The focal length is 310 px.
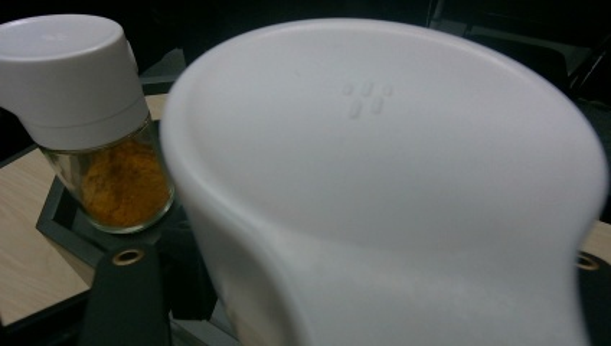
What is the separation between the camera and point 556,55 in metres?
1.51

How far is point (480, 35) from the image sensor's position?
165.9 cm

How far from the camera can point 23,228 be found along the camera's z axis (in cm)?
34.6

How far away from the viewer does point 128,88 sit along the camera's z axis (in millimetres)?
163

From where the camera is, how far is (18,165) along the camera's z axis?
415mm

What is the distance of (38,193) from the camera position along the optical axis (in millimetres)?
382

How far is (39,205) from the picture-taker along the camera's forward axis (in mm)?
369

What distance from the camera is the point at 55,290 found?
29.9 centimetres

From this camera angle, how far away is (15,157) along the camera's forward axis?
16.77 inches
